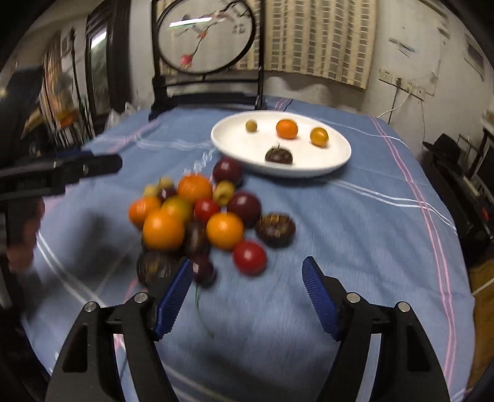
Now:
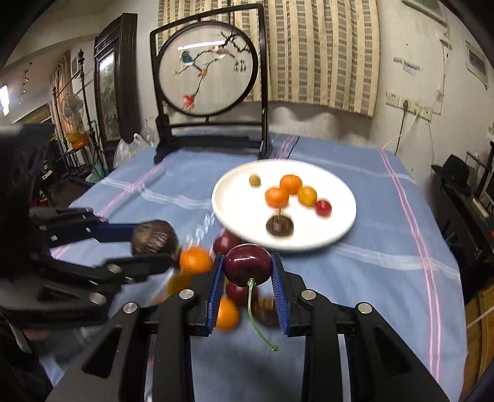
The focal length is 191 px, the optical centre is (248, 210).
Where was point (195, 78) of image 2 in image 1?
[194, 39]
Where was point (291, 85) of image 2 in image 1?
[285, 56]
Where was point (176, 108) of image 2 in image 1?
[173, 67]
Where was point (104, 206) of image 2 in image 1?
hidden
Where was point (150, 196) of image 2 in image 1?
[145, 144]
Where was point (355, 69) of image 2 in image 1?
[350, 44]
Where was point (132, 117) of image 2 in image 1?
[123, 89]
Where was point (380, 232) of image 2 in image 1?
[375, 175]
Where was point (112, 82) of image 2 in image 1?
[104, 56]
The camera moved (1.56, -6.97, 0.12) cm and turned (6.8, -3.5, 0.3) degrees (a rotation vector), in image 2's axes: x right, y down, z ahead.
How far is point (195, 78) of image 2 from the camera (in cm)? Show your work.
In image 1: (194, 39)
Lens distortion: too large to triangulate
Depth by eye ~ 41.6 cm
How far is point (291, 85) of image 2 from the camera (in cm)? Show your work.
In image 1: (285, 56)
Lens distortion: too large to triangulate
Depth by eye ~ 83.8 cm
